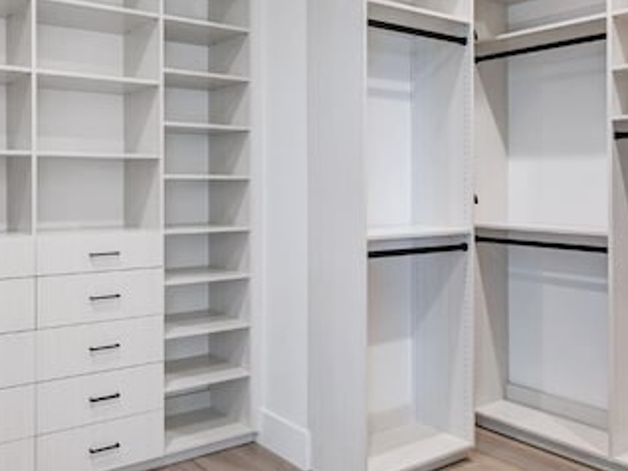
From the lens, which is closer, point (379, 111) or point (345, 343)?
point (345, 343)

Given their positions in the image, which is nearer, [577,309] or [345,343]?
[345,343]

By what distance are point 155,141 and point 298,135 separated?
66 cm

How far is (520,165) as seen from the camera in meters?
3.56

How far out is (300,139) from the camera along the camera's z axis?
2.79 m

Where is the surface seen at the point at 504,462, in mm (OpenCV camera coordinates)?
(825, 1020, 3041)

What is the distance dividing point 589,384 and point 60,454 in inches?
101

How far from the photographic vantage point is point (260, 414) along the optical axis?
3.01 meters

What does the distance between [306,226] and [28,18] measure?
1477 millimetres

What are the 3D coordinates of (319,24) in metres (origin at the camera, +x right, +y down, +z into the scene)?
(0.02, -0.93, 2.64)

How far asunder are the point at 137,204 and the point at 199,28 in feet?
3.00

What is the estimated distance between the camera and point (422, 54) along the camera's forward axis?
10.4ft

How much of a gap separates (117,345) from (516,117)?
97.0 inches

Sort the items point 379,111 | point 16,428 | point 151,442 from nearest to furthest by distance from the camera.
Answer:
1. point 16,428
2. point 151,442
3. point 379,111

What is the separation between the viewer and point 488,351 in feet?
11.7

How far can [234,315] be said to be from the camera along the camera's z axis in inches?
120

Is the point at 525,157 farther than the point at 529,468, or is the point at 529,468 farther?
the point at 525,157

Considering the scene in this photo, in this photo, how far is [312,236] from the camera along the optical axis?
2744 millimetres

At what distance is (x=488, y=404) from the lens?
3563 mm

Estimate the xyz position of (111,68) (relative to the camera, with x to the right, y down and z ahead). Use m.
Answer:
(-0.97, -0.81, 2.74)

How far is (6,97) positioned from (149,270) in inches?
39.0

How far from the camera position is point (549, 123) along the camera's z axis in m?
3.43

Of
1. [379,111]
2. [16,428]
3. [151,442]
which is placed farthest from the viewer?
[379,111]
